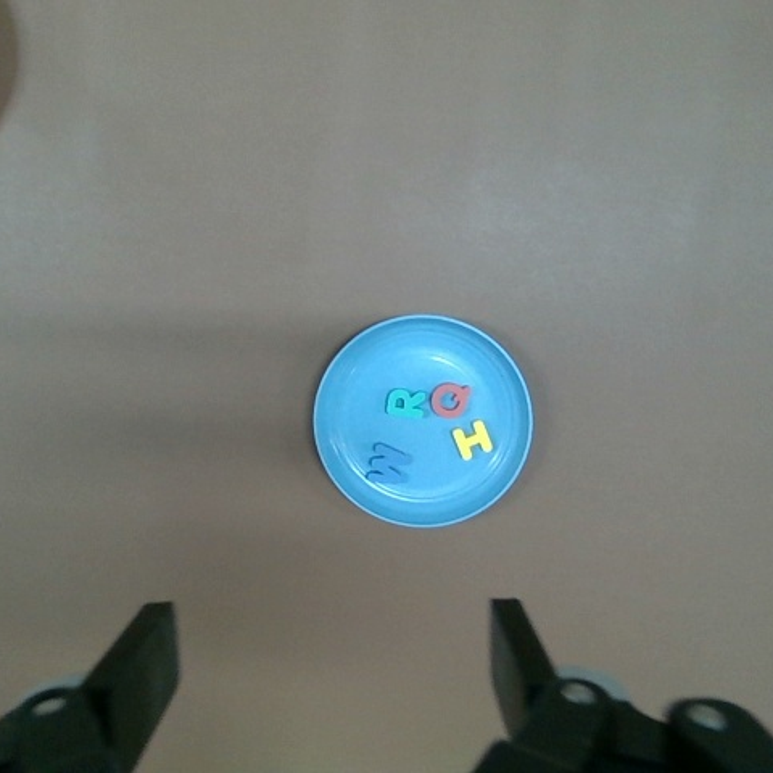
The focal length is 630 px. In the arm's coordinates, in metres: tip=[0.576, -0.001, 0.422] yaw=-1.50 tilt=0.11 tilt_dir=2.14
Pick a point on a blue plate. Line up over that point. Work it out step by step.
Blue plate: at (348, 403)
Spot straight below the gripper: (404, 376)
Gap right in the image ≈ -0.051 m
Gap up in the image ≈ -0.024 m
Image right, in the arm's axes = (cos(yaw), sin(yaw)) = (cos(-1.50), sin(-1.50)) = (0.071, -0.997)
Image up, in the arm's axes = (-sin(yaw), cos(yaw)) = (0.997, 0.071)
Move = gap right · image right + gap up · image up = -0.051 · (0.071, -0.997) + (-0.024) · (0.997, 0.071) = (-0.028, 0.049) m
Target = tip + move = (0.576, -0.001) + (-0.028, 0.049) = (0.548, 0.048) m
Length of the move = √((-0.028)² + 0.049²) = 0.056 m
Lined up to begin with (within 0.02 m)? 0.056 ≥ 0.02, so no
